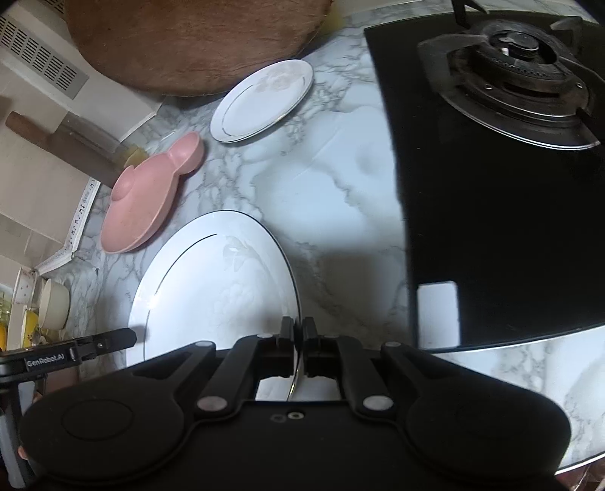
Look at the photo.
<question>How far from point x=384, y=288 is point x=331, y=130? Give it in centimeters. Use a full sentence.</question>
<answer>As the crow flies, point x=331, y=130 to point x=384, y=288 is 16.4 centimeters.</answer>
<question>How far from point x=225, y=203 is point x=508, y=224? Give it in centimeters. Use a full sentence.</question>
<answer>As the crow flies, point x=508, y=224 to point x=225, y=203 is 25.7 centimeters.</answer>
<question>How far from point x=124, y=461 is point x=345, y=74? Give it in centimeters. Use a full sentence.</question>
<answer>As the crow flies, point x=345, y=74 to point x=124, y=461 is 36.4 centimeters.</answer>
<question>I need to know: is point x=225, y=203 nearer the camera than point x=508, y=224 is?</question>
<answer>no</answer>
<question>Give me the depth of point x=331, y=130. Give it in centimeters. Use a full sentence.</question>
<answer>Measured from the camera, point x=331, y=130 is 25.3 centimeters away.</answer>
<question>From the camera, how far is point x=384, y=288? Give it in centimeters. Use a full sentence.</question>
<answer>Looking through the camera, point x=384, y=288 is about 17.8 centimeters away.</answer>
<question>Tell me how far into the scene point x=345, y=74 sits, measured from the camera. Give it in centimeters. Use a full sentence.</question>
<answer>Relative to the camera, point x=345, y=74 sits at a depth of 27.9 centimeters.</answer>
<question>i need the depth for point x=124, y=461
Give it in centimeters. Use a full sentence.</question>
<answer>The camera is separated from point x=124, y=461 by 3.3 centimeters.</answer>
